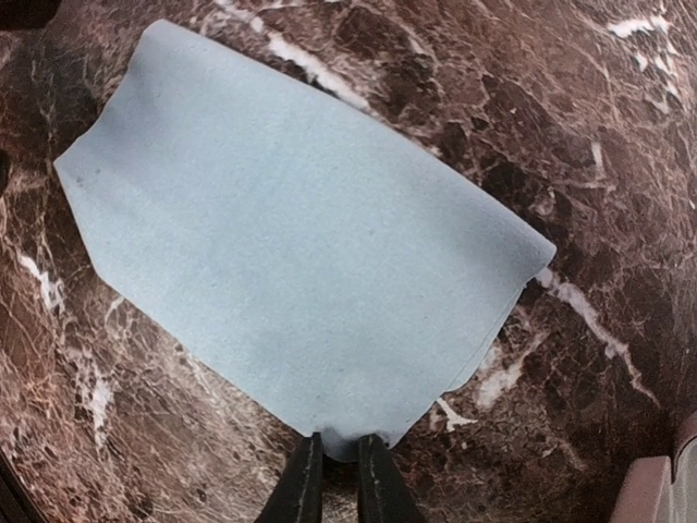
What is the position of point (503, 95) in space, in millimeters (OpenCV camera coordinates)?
(47, -47, 92)

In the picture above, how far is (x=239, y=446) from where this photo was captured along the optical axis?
98 mm

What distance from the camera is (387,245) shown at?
94 mm

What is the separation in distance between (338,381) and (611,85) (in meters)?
0.125

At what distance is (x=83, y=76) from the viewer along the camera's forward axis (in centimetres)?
10.1

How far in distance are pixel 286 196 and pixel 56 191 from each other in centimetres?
8.4

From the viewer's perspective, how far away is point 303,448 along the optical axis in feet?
0.275

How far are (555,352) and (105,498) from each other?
0.163 metres

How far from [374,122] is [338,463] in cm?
8.5

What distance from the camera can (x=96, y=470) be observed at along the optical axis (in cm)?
10.2

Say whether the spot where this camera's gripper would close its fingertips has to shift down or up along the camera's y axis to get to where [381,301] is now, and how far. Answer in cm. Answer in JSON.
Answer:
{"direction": "up", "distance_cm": 4.2}

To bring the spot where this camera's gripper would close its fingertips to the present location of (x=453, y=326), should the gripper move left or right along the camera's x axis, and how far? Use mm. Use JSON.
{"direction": "right", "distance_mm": 29}

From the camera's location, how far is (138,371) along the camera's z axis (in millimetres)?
100

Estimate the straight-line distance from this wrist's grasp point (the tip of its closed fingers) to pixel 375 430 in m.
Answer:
0.011

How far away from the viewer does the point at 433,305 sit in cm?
9.3

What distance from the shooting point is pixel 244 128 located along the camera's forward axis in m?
0.096

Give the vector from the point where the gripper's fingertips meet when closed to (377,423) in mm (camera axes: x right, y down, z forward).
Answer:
(10, -8, 1)

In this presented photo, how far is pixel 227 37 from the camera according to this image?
0.097 metres

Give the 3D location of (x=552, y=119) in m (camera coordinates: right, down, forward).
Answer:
(0.062, -0.042, 0.091)

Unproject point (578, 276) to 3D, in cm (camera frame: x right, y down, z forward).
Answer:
(6.8, 0.4, 9.1)

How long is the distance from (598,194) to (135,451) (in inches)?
6.54

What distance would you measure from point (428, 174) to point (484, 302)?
0.036m
